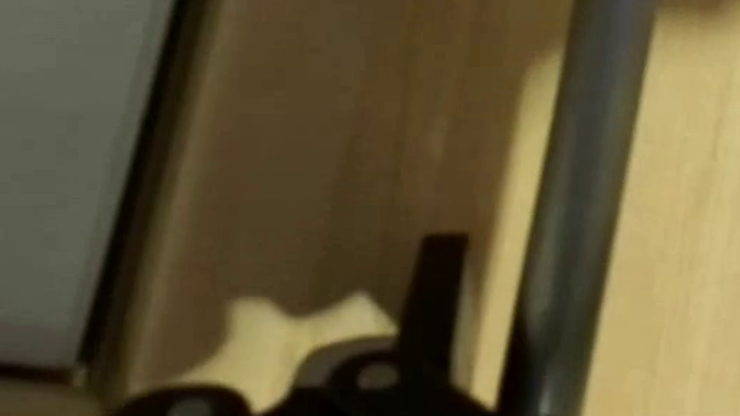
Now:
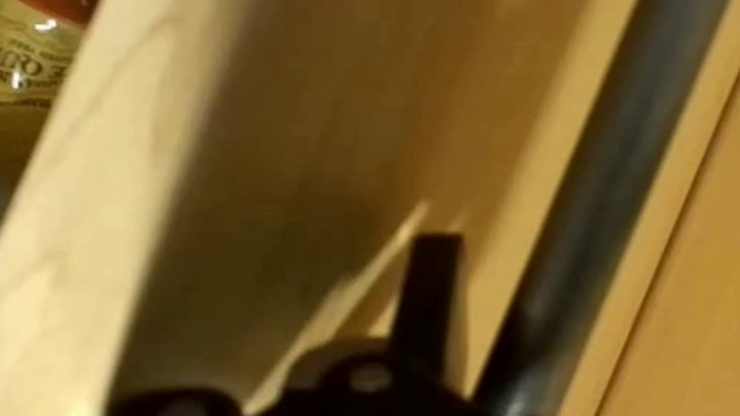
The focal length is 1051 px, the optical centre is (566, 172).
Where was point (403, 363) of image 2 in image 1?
on the gripper
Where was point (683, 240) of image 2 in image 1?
out of view
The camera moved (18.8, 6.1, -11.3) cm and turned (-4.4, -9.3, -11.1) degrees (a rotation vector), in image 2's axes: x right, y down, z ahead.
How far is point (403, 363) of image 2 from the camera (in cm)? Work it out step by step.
In image 1: it moves with the camera, so can't triangulate
Estimated depth ≈ 11.6 cm
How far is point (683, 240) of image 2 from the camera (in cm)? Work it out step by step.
In image 1: out of view, so can't triangulate
Estimated depth ≈ 37.7 cm
